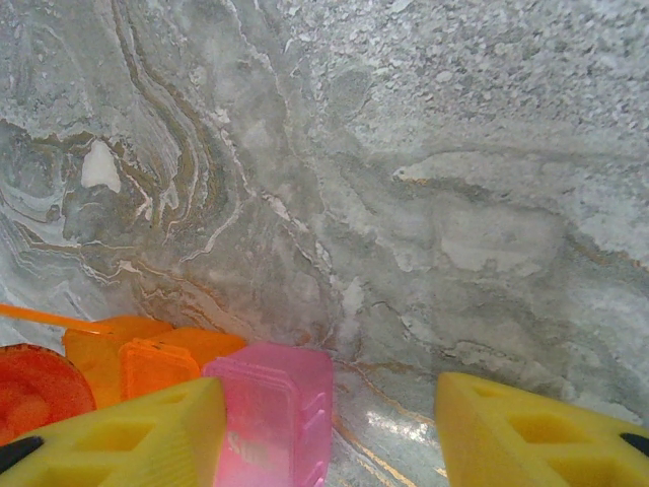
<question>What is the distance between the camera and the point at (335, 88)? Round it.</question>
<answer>about 10 cm</answer>
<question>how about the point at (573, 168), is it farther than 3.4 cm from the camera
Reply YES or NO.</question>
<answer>YES</answer>
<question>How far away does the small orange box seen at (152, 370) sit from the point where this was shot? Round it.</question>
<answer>about 11 cm</answer>
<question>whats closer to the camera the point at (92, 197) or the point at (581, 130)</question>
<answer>the point at (581, 130)</answer>
